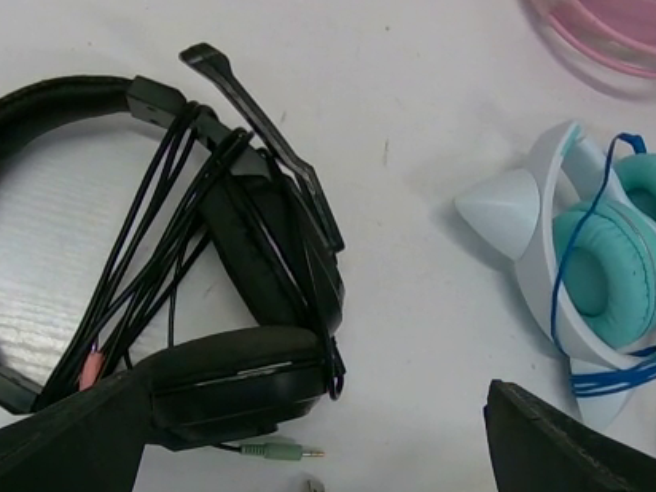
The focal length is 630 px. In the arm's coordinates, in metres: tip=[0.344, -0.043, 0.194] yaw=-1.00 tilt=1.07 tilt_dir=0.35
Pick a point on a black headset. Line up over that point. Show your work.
Black headset: pixel (228, 386)
Going straight down, the gripper lands at: (220, 399)
Offset right in the picture ≈ 0.002 m
Offset up in the picture ≈ 0.006 m
Picture right, in the arm's axes = (cos(yaw), sin(yaw)) = (cos(-1.00), sin(-1.00)) = (0.540, -0.841)
Picture up, in the arm's axes = (-sin(yaw), cos(yaw)) = (0.841, 0.540)
Move = offset right × picture right + offset up × picture up = 0.002 × (0.540, -0.841) + 0.006 × (0.841, 0.540) = (0.006, 0.002) m
New position = tip + move = (0.344, -0.043) + (0.006, 0.002) = (0.350, -0.041) m
Length of the move = √(0.006² + 0.002²) = 0.006 m
Lined up before the move (within 0.02 m)? 0.006 < 0.02, so yes
